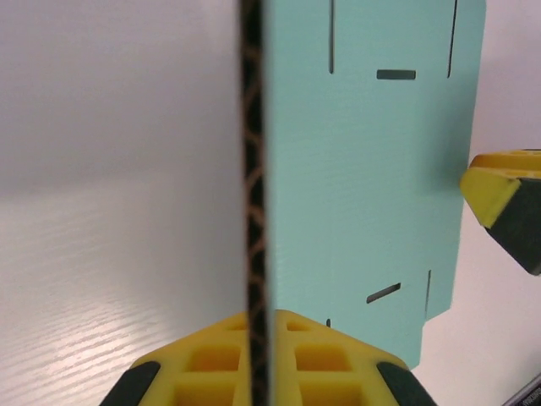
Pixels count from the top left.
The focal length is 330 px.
| range to the spot at pixel (232, 183) | 17.5 centimetres. |
| distance from camera to the spot at pixel (217, 81) | 16.3 centimetres. |
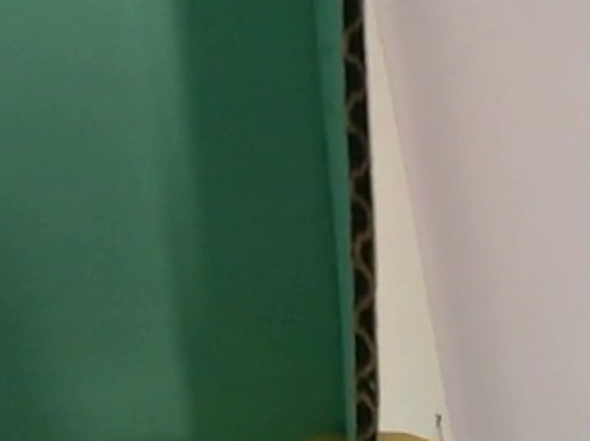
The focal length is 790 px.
| range to the spot at pixel (464, 225) | 51.6 centimetres. |
| distance from camera to the spot at pixel (396, 389) | 42.6 centimetres. |
